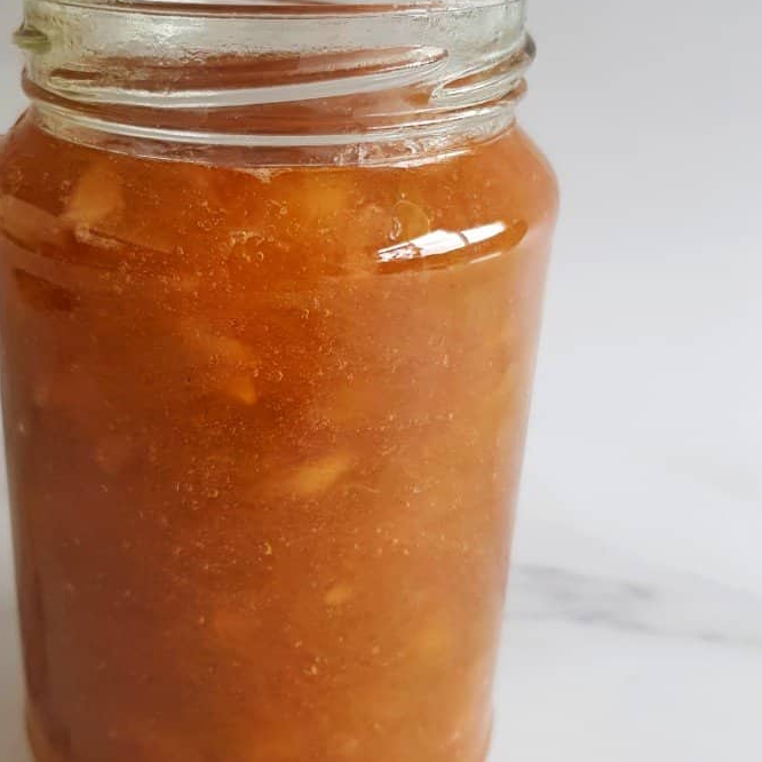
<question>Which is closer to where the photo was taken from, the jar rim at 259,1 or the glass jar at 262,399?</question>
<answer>The glass jar</answer>
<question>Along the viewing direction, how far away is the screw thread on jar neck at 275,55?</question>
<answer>About 9.3 inches</answer>
